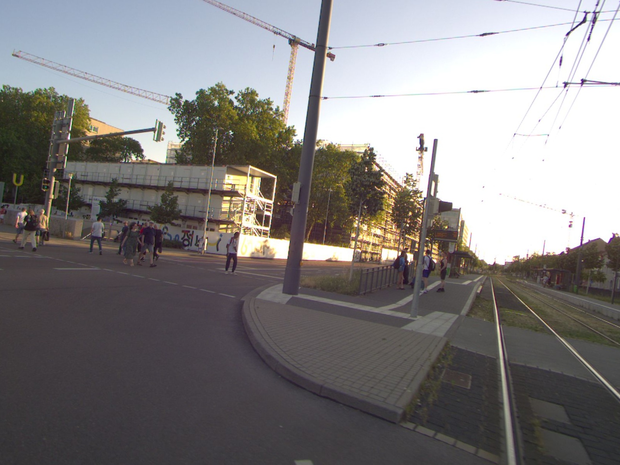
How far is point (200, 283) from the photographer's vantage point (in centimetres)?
1206

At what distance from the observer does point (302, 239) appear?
11494mm

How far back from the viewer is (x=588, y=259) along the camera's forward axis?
45347 mm

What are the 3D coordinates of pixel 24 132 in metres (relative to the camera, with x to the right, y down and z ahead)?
(-55.43, -18.61, 73.79)

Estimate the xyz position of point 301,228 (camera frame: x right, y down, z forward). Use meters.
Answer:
(-0.25, -0.13, 11.53)

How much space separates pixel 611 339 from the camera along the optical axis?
1190 cm

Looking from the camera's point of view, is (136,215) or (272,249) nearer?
(272,249)

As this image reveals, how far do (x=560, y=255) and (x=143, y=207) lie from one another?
6385 centimetres

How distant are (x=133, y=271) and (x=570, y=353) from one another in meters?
12.8

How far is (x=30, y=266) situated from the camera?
10929 mm

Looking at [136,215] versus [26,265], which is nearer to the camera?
[26,265]

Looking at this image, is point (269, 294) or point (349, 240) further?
point (349, 240)

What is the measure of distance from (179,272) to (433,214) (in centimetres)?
997

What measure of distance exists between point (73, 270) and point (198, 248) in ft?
67.2

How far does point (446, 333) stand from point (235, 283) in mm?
7489

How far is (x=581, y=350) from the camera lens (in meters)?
8.82

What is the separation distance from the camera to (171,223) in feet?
120

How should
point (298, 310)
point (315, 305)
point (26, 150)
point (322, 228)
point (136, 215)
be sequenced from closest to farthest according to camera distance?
1. point (298, 310)
2. point (315, 305)
3. point (136, 215)
4. point (322, 228)
5. point (26, 150)

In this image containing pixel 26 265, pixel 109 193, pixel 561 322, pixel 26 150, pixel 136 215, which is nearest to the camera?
pixel 26 265

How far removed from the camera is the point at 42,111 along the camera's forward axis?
253ft

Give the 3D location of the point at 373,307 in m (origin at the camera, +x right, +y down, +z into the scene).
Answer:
(1.85, 2.13, 11.16)

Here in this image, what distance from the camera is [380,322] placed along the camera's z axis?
8731mm

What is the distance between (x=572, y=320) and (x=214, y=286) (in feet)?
47.7
